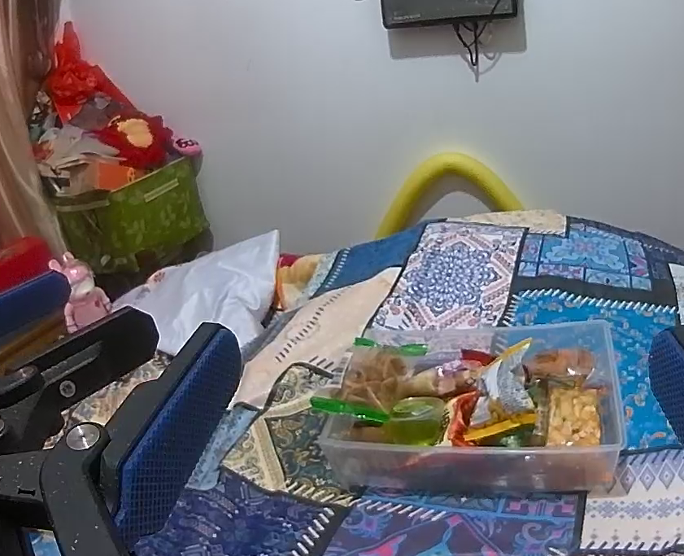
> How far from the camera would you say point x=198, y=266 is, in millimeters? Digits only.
1191
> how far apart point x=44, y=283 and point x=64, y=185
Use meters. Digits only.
1.640
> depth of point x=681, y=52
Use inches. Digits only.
41.6
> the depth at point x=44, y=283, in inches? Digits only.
8.6
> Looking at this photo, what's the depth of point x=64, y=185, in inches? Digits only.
62.5
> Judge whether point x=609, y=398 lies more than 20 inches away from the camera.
No.
